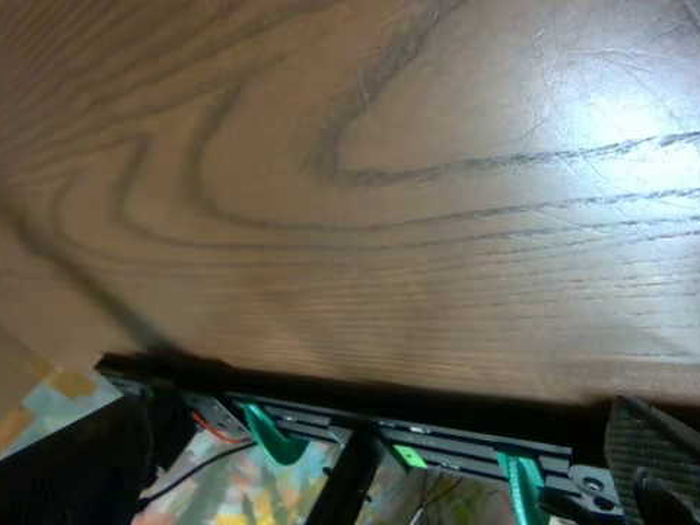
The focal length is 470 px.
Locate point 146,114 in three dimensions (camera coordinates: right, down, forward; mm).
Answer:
(-98, -71, 232)

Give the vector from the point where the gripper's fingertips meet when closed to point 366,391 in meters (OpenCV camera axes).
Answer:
(0.007, 0.054, 0.230)

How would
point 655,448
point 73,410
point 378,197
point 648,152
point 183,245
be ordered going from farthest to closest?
1. point 73,410
2. point 183,245
3. point 378,197
4. point 648,152
5. point 655,448

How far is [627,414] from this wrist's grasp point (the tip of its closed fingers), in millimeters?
49

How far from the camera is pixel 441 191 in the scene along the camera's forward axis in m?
0.177

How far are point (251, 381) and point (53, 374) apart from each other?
27.95 inches

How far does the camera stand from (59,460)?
0.072 meters

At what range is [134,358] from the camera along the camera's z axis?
0.567m

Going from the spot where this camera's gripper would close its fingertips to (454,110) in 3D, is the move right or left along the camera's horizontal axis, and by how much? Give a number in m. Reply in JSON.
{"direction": "right", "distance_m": 0.029}

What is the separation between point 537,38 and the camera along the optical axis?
0.125 metres

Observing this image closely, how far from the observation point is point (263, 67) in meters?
0.178

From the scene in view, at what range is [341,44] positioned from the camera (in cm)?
15.5

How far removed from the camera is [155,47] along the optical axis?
0.198m

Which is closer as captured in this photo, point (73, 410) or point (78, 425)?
point (78, 425)

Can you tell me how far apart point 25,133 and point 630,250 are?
0.345m

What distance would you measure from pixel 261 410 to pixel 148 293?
134 mm

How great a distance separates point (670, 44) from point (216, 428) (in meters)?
0.467

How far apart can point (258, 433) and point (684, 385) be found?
32.5 centimetres

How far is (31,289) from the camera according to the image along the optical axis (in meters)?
0.574

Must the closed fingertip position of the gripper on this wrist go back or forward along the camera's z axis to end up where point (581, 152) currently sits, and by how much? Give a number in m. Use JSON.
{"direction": "forward", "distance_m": 0.045}

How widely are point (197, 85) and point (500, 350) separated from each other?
0.597 ft

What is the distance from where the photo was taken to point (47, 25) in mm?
222

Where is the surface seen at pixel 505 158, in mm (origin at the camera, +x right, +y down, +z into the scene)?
(52, -35, 154)

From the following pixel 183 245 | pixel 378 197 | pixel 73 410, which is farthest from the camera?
pixel 73 410

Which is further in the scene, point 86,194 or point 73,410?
point 73,410

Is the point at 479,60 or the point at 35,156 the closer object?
the point at 479,60

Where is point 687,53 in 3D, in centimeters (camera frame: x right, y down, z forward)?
(8.3, -5.1, 11.0)
